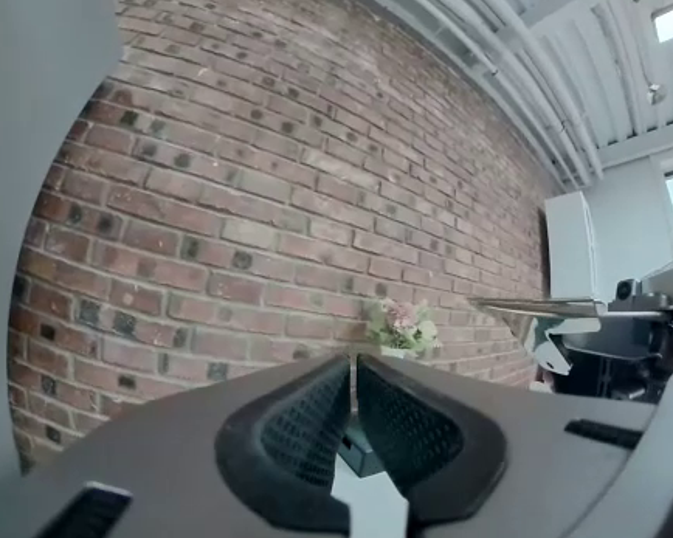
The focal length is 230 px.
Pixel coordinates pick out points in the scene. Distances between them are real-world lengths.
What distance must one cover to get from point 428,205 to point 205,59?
0.843 metres

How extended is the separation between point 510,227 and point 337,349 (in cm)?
118.1

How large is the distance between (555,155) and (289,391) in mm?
2807

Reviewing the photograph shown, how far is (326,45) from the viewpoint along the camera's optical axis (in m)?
0.622

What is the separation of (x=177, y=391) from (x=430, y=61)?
167.4 cm

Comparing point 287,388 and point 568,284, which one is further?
point 568,284

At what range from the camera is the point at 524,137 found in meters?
1.475

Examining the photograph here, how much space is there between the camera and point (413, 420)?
0.228 ft

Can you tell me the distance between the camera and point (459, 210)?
867 mm

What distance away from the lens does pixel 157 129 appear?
0.412 metres

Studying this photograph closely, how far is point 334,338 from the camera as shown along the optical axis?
0.589 metres

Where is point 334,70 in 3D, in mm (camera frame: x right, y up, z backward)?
(-20, 670, -631)

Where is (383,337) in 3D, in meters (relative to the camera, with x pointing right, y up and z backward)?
(0.113, -0.168, -0.558)

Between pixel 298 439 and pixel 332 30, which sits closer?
pixel 298 439

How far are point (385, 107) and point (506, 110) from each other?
148.7cm

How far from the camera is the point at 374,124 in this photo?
69.1 cm

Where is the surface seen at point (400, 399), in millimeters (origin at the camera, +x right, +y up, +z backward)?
(22, -46, -75)

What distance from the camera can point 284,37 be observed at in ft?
1.807

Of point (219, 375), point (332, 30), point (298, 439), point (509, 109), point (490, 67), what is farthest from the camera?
point (509, 109)

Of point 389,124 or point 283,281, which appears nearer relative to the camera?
point 283,281

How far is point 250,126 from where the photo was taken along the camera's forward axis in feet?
1.675

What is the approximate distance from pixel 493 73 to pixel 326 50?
122.7 cm

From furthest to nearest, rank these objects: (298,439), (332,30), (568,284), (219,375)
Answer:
1. (568,284)
2. (332,30)
3. (219,375)
4. (298,439)
